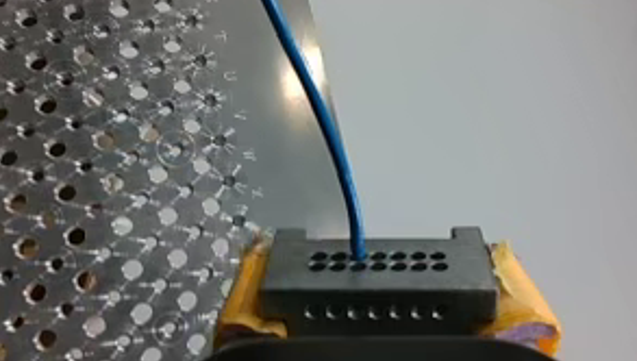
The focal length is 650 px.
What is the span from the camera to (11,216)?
0.295 metres

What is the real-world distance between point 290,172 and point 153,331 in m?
0.097

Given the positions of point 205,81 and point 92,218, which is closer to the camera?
point 92,218

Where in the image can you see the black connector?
(379, 272)

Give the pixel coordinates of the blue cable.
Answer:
(325, 114)

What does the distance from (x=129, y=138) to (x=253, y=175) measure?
59 millimetres

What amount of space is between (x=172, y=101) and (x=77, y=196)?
6.1 cm

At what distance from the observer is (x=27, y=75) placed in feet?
0.996

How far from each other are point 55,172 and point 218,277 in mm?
86

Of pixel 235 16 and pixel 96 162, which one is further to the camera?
pixel 235 16

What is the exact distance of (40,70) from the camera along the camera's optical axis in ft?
1.005

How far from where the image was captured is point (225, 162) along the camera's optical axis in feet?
1.053

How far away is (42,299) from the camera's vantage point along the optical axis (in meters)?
0.296

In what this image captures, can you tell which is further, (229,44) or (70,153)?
(229,44)

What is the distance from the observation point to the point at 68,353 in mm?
293

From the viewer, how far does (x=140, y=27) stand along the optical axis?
320 millimetres

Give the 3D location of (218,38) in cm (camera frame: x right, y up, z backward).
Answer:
(-4.9, 7.0, -32.8)

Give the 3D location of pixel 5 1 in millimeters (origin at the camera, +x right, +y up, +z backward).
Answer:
(-140, 81, -307)

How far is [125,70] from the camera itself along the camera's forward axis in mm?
315
